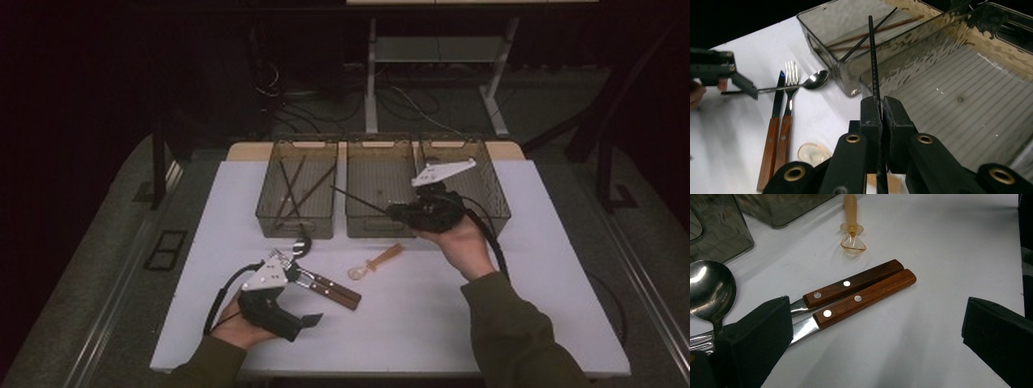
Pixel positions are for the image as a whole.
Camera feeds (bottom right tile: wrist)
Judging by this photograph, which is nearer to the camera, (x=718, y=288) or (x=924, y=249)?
(x=718, y=288)

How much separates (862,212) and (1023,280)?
21.3 centimetres

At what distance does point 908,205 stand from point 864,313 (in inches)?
8.42

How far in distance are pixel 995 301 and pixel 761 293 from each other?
220mm

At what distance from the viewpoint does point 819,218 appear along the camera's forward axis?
0.226 metres

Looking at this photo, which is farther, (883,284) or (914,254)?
(914,254)

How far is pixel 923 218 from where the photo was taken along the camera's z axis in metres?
0.257

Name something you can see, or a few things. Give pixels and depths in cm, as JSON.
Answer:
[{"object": "metal spoon", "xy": [708, 288], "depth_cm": 13.1}]

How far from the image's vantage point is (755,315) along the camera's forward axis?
66mm

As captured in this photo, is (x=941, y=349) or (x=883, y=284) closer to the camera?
(x=941, y=349)

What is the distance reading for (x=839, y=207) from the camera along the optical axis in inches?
9.79

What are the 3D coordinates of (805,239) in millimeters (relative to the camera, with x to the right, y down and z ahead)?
(-63, -58, 198)

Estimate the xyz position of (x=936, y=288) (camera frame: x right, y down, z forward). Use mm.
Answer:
(75, -3, 175)

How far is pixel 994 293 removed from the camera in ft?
0.588

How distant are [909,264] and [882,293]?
0.062 meters

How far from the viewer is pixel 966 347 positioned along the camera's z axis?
0.139 m

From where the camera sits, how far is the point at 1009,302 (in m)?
0.174

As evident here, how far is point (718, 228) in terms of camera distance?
14.3 cm
